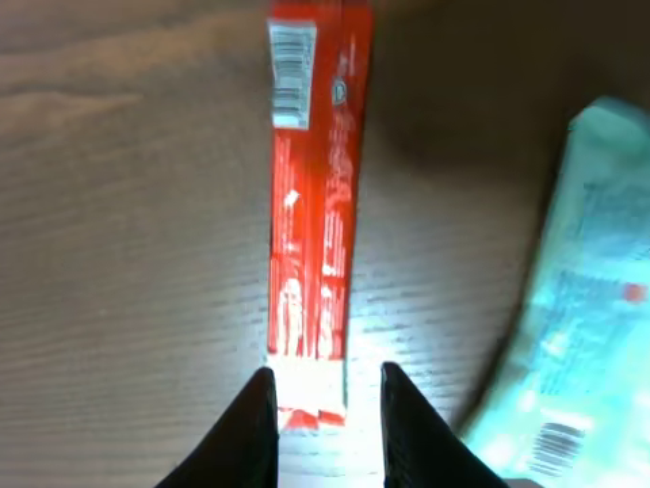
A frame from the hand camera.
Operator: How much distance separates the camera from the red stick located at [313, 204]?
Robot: It's roughly 15.5 cm from the lens.
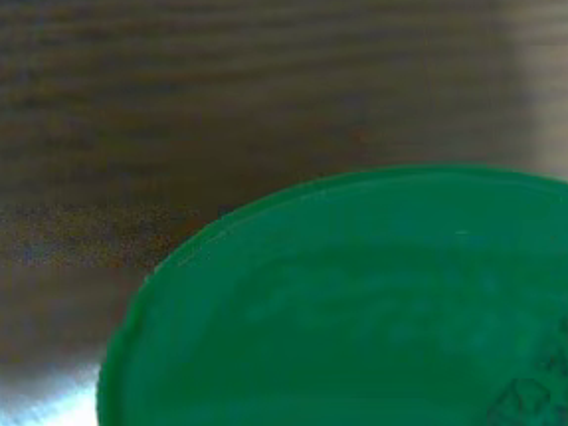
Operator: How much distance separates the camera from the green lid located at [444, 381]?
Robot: It's roughly 6.4 cm from the lens.
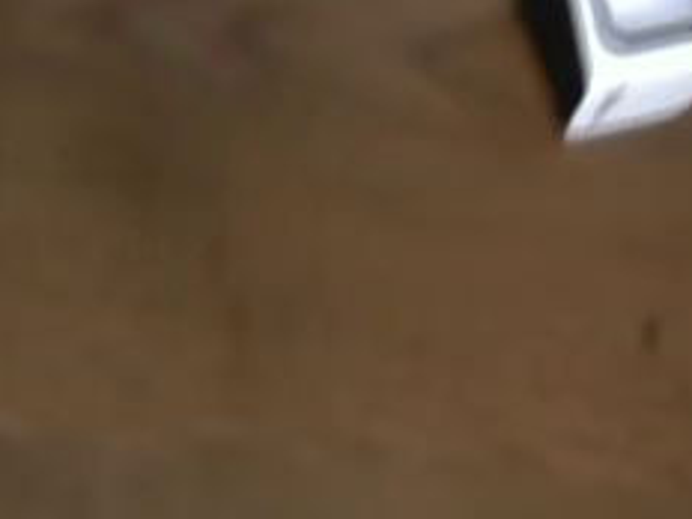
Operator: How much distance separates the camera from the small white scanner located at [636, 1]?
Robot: It's roughly 56.8 cm from the lens.
